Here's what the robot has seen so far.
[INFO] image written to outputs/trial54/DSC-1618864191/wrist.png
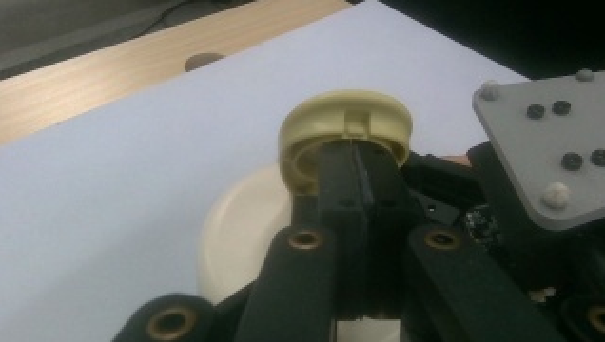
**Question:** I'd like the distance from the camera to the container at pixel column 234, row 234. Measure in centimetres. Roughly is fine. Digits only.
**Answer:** 13

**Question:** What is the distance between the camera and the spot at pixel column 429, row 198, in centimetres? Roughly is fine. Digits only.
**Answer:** 17

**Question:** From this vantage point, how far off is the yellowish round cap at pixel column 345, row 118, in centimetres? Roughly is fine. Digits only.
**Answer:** 11

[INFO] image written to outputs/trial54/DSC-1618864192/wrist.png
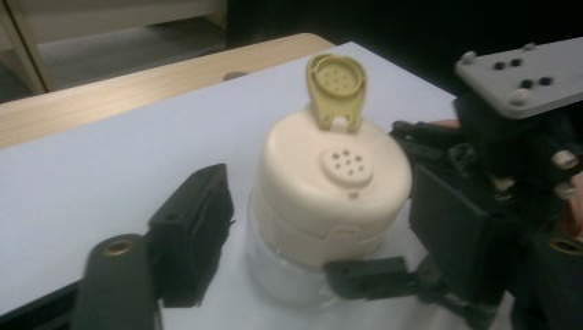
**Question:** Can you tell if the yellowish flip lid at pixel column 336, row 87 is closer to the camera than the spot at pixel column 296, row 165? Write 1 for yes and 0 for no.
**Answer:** 0

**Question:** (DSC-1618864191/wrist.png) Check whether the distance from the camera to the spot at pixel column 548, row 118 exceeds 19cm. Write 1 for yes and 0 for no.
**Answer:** 0

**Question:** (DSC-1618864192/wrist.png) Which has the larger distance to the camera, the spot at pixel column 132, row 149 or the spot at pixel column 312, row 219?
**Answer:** spot at pixel column 132, row 149

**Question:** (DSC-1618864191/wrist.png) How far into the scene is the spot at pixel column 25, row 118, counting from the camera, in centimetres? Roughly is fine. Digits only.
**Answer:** 33

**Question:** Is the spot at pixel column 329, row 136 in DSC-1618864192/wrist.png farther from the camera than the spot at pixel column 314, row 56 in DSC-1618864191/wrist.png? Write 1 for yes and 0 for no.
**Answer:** 0

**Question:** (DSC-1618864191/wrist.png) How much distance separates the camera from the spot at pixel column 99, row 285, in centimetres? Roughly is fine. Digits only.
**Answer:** 23

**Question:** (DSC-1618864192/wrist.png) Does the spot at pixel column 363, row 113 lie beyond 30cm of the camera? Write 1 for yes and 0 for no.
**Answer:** 1

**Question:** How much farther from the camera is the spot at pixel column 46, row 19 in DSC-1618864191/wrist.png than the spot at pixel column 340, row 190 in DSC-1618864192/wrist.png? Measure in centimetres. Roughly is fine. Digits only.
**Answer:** 131

